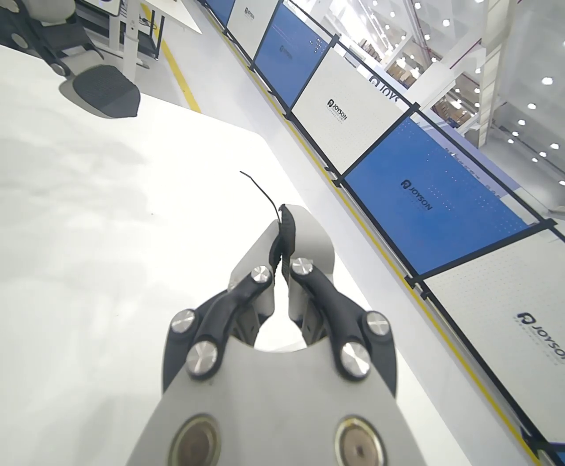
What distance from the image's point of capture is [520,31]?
103.17 inches

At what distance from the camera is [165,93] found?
1.498m

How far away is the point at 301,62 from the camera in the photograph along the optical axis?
2.496m

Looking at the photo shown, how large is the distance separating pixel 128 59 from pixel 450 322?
2759mm

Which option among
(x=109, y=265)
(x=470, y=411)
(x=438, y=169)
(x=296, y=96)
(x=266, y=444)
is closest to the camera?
(x=266, y=444)

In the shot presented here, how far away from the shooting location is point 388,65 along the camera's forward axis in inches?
155.86

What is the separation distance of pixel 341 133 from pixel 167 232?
2302mm

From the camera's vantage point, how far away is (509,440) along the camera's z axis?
48.30 inches

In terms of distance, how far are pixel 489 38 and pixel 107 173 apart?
445.5 cm

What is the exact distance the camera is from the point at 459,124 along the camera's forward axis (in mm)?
3897

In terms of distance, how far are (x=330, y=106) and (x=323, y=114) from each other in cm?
13.2

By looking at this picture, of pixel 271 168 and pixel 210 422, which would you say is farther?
pixel 271 168

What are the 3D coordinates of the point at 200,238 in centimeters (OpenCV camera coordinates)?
(-15.3, 3.2, 31.5)

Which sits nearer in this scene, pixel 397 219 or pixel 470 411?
pixel 470 411

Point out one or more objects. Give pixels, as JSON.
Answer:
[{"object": "zip tie", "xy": [260, 189]}]

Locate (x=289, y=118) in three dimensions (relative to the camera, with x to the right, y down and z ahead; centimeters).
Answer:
(-7.3, -138.0, 268.9)

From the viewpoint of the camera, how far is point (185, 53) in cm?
199.1

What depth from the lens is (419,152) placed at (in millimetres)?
1707
